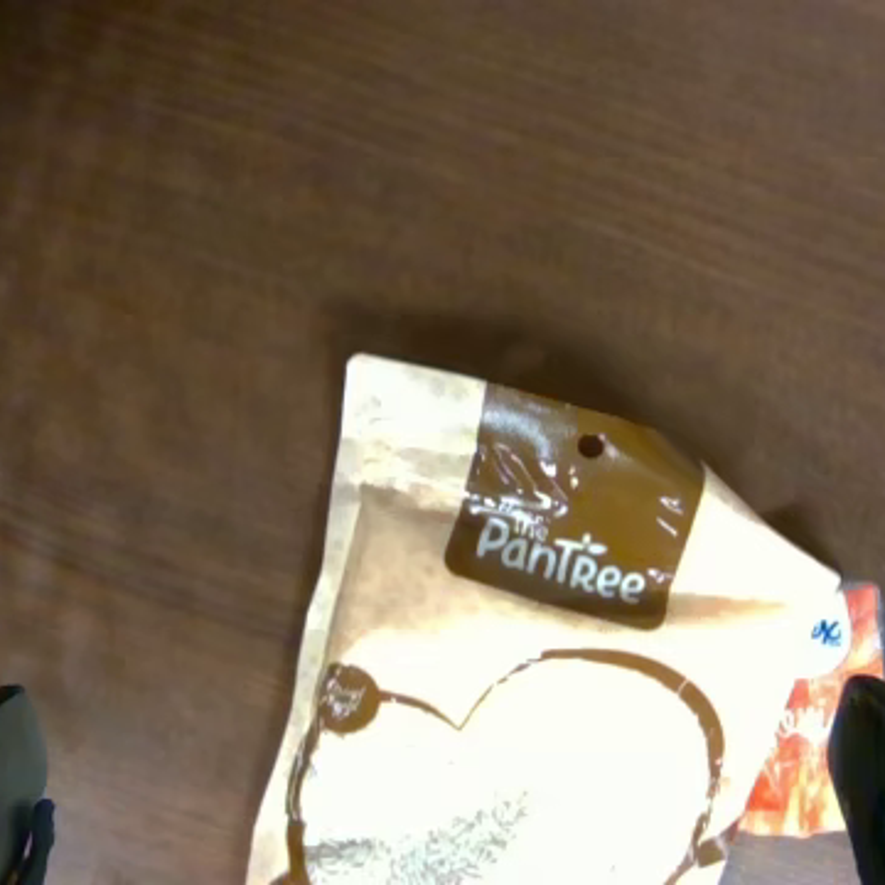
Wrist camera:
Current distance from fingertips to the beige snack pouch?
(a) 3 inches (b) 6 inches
b
